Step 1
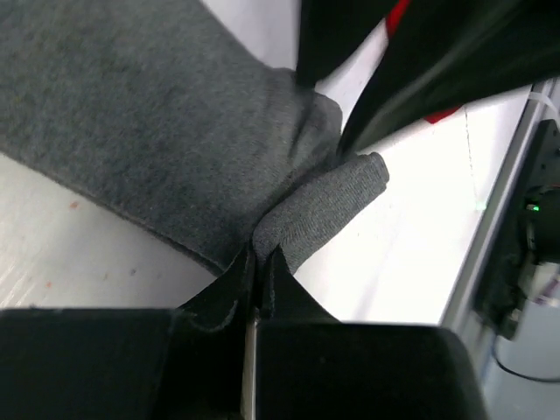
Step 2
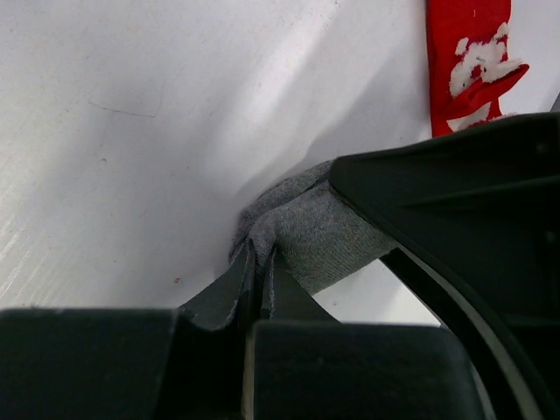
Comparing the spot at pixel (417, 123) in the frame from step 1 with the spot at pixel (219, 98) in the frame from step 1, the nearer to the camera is the spot at pixel (417, 123) in the frame from step 1.
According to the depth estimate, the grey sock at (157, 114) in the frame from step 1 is 0.13 m from the camera.
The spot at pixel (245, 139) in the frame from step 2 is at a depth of 0.15 m.
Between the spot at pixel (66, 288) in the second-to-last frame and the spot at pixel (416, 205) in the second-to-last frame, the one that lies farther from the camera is the spot at pixel (416, 205) in the second-to-last frame.
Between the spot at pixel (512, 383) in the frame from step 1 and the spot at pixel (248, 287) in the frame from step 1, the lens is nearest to the spot at pixel (248, 287) in the frame from step 1.
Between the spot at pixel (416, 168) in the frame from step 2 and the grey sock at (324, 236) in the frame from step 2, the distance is 0.04 m.
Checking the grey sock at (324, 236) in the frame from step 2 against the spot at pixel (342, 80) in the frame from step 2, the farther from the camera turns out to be the spot at pixel (342, 80) in the frame from step 2.
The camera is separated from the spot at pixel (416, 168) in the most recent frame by 0.13 m.
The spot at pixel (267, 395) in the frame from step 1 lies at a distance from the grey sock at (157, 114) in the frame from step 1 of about 0.12 m.
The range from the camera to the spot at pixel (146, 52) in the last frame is 0.12 m.
